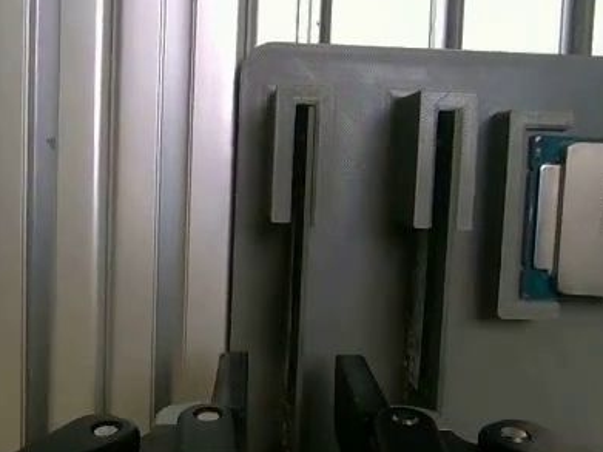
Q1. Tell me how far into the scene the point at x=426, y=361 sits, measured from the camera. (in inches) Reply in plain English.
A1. About 6.6 inches.

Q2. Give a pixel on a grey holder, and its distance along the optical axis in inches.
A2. x=360, y=289, 7.2 inches

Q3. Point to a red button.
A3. This image doesn't seem to have a red button in it.

